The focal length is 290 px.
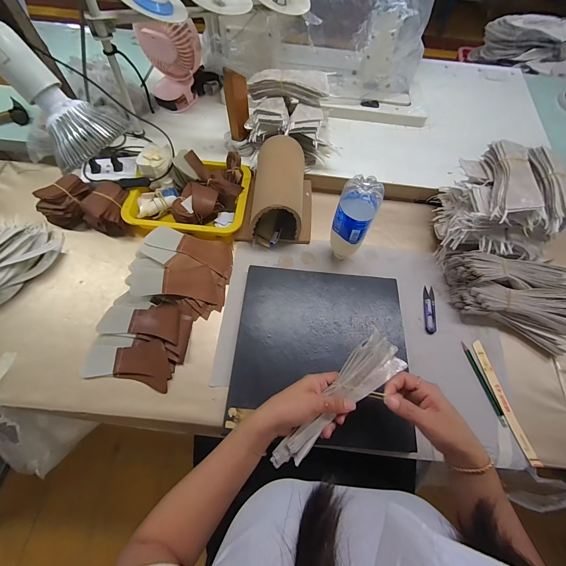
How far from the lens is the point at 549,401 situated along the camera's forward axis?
507 mm

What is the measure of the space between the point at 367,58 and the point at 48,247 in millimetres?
882

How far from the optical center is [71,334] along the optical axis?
536 millimetres

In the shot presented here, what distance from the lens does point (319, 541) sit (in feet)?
0.748

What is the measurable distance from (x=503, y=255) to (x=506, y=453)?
0.339 meters

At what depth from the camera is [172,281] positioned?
543mm

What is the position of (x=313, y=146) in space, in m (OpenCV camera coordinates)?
(0.066, -0.298, 0.627)

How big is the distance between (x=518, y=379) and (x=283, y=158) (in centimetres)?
59.4

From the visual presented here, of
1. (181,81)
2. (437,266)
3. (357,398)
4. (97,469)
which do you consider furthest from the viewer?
(97,469)

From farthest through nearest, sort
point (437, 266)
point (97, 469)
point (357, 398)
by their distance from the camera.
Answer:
point (97, 469) → point (437, 266) → point (357, 398)

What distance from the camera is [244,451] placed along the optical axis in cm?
35.5

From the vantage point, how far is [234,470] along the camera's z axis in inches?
13.88

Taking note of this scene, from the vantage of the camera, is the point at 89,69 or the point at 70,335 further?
the point at 89,69

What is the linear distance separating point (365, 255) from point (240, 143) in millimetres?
392

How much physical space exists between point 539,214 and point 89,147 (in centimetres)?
66.2

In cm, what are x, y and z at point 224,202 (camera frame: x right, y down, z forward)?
(-13.0, -18.1, 64.7)

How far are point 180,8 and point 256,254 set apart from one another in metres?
0.481

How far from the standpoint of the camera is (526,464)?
18.22 inches

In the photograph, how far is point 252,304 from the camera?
55.2 cm

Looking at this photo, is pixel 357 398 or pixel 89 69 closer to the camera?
pixel 357 398

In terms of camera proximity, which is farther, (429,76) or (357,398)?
(429,76)

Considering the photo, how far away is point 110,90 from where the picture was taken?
0.658 metres

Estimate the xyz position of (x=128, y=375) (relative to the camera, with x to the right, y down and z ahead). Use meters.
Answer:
(-0.270, 0.161, 0.504)
